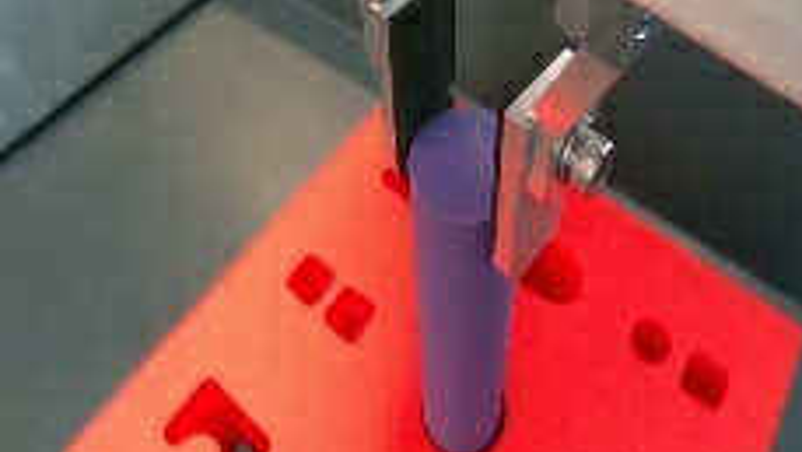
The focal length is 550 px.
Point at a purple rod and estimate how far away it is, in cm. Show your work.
Pixel: (464, 306)
Endpoints: (420, 286), (510, 280)
Size in the image = sqrt((510 - 420)^2 + (286 - 280)^2) = 90 px
Real size: about 2.7 cm
Depth = focal length * real size / size in the image = 550 * 2.7 / 90 = 16.5 cm
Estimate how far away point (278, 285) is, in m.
0.254
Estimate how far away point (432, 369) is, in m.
0.191
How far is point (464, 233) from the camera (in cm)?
14.1
